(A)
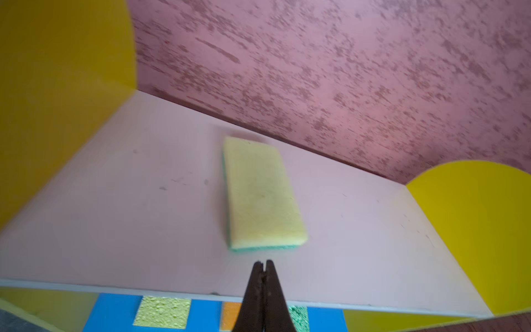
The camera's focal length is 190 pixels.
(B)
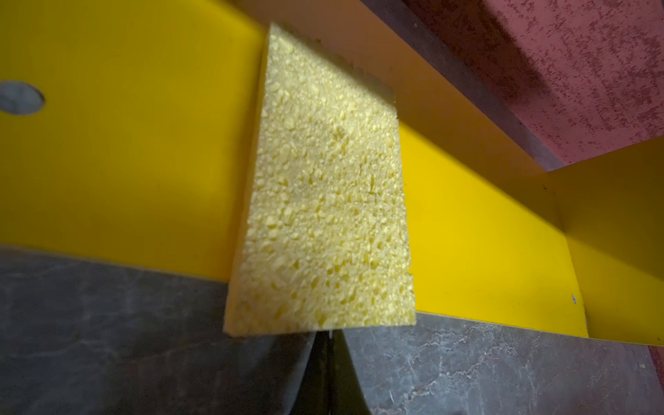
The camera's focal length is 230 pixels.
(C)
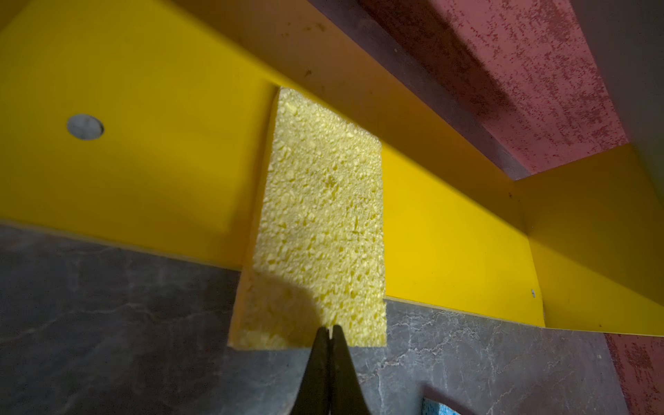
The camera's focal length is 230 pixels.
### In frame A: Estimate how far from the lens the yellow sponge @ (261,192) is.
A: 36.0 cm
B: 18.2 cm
B

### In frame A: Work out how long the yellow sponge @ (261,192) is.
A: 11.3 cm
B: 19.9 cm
A

